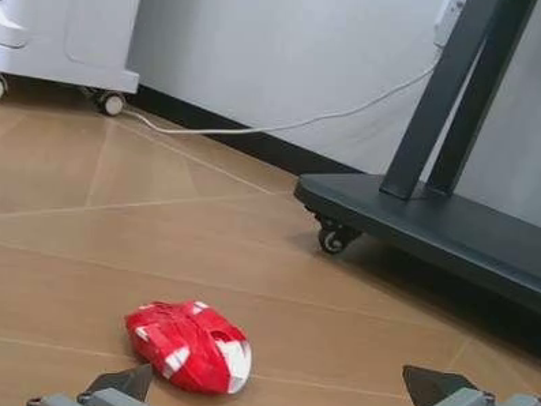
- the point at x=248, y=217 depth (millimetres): 743
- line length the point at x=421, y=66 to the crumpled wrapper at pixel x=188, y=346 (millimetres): 850
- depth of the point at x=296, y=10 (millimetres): 1148
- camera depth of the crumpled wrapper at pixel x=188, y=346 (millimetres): 314
